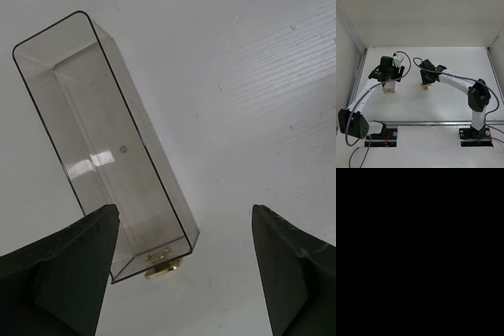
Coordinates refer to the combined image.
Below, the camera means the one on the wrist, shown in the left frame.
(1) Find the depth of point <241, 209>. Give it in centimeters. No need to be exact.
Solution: About 31 cm
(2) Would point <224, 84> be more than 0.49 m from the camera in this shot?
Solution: No
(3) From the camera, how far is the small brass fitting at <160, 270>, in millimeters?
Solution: About 289 mm
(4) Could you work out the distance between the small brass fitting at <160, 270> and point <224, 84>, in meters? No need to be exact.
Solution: About 0.19 m
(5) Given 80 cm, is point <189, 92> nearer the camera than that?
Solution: Yes
